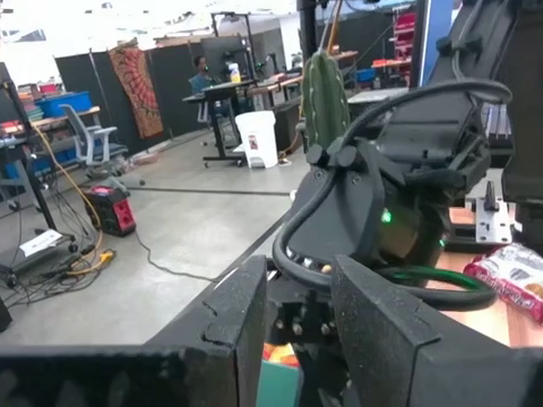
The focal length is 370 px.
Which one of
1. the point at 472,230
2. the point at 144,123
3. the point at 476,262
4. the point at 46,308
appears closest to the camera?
the point at 476,262

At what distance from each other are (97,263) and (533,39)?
2817 mm

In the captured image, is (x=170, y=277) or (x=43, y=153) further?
(x=43, y=153)

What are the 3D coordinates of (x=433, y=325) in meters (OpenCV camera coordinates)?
(0.029, 0.022, 0.065)

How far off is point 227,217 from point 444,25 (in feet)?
8.04

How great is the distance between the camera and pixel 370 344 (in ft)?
0.25

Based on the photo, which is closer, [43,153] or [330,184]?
[330,184]

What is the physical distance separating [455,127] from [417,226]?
0.08 meters

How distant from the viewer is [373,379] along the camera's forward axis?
0.246ft

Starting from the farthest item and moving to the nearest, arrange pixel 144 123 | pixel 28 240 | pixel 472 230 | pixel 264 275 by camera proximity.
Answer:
1. pixel 144 123
2. pixel 28 240
3. pixel 472 230
4. pixel 264 275

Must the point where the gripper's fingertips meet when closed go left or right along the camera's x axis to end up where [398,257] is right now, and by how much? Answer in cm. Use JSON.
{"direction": "right", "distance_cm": 7.3}

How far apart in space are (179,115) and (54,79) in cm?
171.9

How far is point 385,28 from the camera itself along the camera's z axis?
5311 millimetres

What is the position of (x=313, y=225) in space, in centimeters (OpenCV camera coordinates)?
(2.5, 1.3, 22.1)

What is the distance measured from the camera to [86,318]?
6.834 ft

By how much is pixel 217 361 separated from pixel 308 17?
1.14m

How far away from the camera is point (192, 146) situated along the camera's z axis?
5662mm

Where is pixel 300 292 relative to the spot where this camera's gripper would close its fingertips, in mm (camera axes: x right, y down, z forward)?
(11, 40, 139)

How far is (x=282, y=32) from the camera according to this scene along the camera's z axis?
5.06 meters

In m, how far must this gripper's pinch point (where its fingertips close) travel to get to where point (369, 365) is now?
0.04

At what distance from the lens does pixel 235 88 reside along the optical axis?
404.5 centimetres

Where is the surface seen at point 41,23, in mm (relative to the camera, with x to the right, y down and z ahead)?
(-2716, -2130, 4262)

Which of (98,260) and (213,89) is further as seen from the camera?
(213,89)

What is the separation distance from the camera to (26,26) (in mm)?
4161

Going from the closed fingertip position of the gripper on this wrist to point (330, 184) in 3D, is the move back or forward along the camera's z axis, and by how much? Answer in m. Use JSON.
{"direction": "forward", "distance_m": 0.112}

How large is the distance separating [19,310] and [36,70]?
3.23 m

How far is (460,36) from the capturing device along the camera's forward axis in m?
0.32
